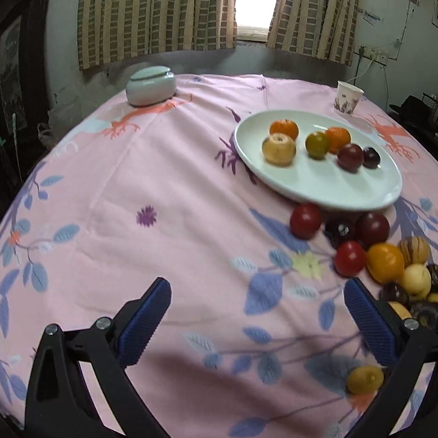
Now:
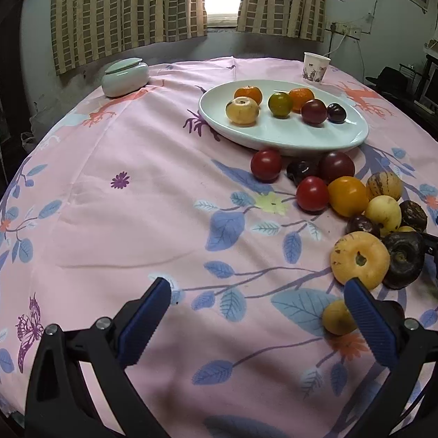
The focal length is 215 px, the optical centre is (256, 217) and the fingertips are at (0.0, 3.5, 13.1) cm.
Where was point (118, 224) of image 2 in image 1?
[147, 272]
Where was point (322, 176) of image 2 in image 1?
[360, 239]
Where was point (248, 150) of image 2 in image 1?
[286, 200]
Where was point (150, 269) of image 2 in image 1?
[184, 328]
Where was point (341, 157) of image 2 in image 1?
[379, 218]
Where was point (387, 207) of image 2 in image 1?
[422, 280]
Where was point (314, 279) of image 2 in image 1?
[343, 345]
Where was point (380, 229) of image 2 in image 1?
[410, 297]
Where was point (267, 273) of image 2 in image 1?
[302, 340]
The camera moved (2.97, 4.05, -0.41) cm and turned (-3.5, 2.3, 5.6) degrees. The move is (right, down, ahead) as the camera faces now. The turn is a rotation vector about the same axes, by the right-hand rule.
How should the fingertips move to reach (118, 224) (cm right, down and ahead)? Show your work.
Match in image 1: (147, 272)
Lens distortion: too large to triangulate
Depth: about 17.0 cm
Right of the camera: about -12.8 cm
Down from the camera: about 0.7 cm
From the fingertips = (right, down, depth) - fingertips = (-12.8, 0.7, 17.0) - (0.0, 3.5, 13.1) = (-12.8, -2.8, 3.9) cm
Would closing now pinch that exact spot? no
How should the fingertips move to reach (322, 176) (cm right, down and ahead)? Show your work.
Match in image 1: (360, 239)
Lens distortion: large, but it mostly cancels out here
Corrected for the turn = (360, 239) rotated by (3.5, -2.3, -5.6) degrees = (350, 216)
Parallax in y = 216 - 176 = 40 px
Pixels from centre = 216 - 217 = -1 px
Depth = (focal length * move down - pixels from centre * move ahead) / parallax = (215 * 4.05 - (-1) * (-0.41)) / 40 = (870.75 - 0.41) / 40 = 870.34 / 40 = 21.8 cm
Right of the camera: about 7.0 cm
Down from the camera: about -4.3 cm
From the fingertips = (right, down, depth) - fingertips = (7.0, -4.3, 21.8) - (0.0, 3.5, 13.1) = (7.0, -7.8, 8.7) cm
Would closing now pinch that exact spot? no
